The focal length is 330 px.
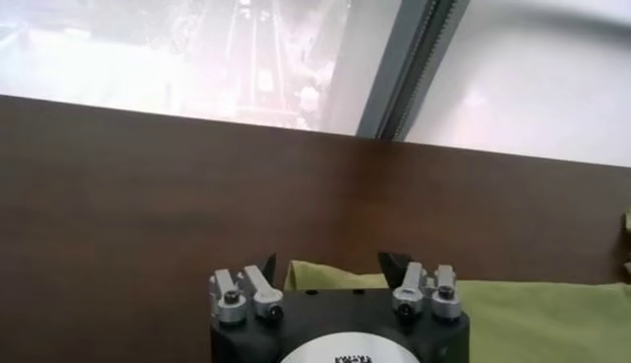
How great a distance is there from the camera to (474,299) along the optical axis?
262 mm

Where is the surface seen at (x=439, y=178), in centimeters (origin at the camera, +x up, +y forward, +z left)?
(0.6, 37.1, -14.0)

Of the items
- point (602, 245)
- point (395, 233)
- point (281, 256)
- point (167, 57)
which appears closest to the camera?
point (281, 256)

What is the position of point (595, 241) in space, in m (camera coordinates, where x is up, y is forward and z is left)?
(-0.063, 0.345, -0.299)

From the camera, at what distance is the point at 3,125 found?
0.299 metres

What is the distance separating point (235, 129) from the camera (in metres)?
0.361

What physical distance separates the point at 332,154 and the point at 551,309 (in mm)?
245

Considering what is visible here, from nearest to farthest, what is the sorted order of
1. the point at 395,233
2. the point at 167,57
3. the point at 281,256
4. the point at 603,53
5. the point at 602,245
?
the point at 281,256
the point at 395,233
the point at 602,245
the point at 167,57
the point at 603,53

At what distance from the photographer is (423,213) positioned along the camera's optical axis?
325mm

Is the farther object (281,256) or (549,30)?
(549,30)

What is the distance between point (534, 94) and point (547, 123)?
0.092m

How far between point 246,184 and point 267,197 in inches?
0.96

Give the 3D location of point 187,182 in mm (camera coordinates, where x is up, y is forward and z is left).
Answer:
(0, 294, 117)

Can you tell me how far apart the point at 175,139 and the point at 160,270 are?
5.94 inches

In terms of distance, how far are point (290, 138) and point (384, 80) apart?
265 millimetres

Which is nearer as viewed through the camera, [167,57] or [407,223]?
[407,223]

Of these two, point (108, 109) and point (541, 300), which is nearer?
point (541, 300)

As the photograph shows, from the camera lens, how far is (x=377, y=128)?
615 millimetres

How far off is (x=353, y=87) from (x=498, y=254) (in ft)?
1.173

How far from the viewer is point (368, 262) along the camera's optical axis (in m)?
0.271

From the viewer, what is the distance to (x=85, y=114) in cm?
33.2

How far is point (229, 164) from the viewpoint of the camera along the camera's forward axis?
12.66 inches

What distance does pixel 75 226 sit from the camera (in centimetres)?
24.3
